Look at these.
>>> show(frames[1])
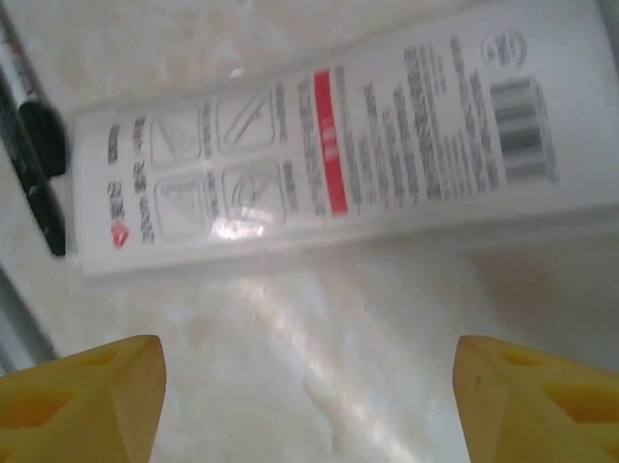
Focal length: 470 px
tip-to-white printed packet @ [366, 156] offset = 2.1 cm to the right, 0.9 cm up and 8.5 cm forward
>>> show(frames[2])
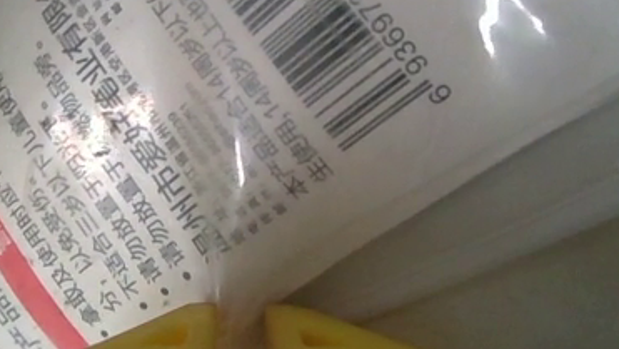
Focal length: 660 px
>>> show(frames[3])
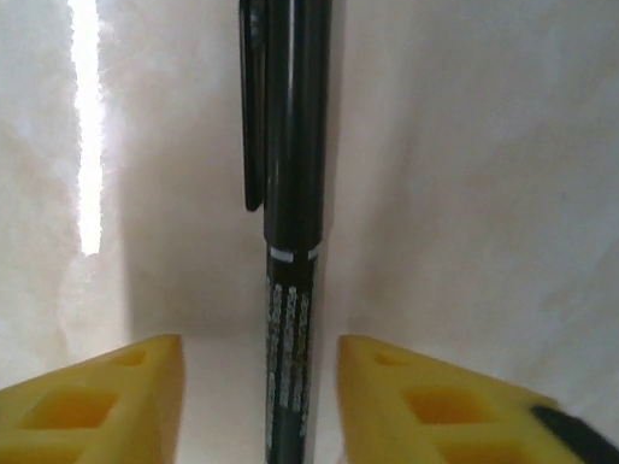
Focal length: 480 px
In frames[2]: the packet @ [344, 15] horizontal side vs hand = Right
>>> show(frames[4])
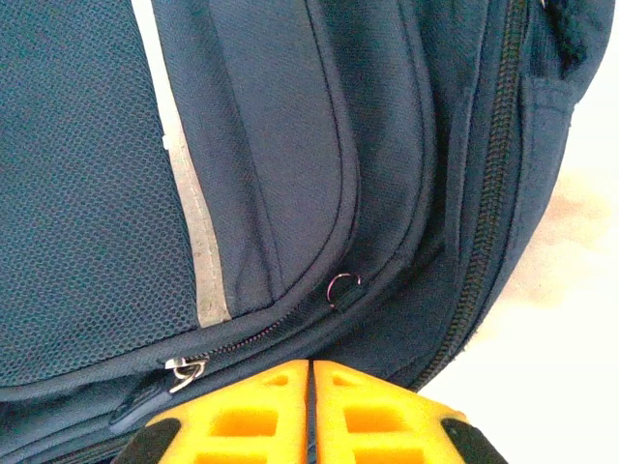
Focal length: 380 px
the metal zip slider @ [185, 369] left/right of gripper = Left
